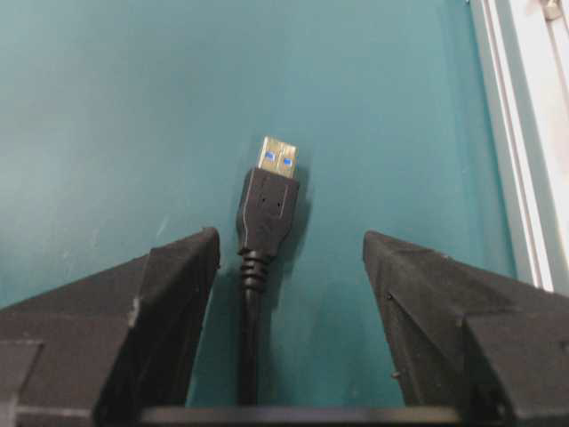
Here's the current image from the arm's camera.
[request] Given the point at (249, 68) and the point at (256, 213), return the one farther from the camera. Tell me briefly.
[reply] That's the point at (249, 68).
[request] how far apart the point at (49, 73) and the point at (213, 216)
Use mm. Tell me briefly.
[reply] Roughly 78 mm.
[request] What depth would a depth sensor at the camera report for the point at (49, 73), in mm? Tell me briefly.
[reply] Roughly 195 mm from the viewpoint.
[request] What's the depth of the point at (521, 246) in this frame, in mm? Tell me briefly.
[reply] 174 mm from the camera.
